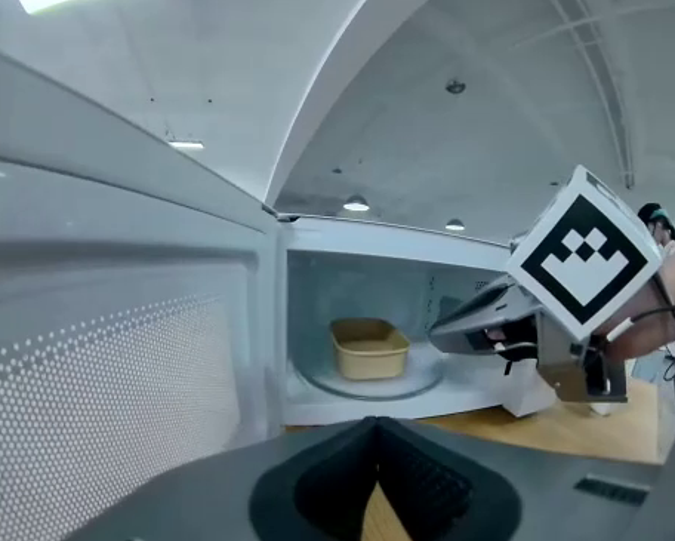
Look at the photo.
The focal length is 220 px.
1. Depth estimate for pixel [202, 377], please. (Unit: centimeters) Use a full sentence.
In this image, the depth of pixel [202, 377] is roughly 11.5 cm.
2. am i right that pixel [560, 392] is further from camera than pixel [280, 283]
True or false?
false
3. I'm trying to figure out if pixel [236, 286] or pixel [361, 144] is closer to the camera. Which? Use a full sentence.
Of pixel [236, 286] and pixel [361, 144], the lower depth value goes to pixel [236, 286].
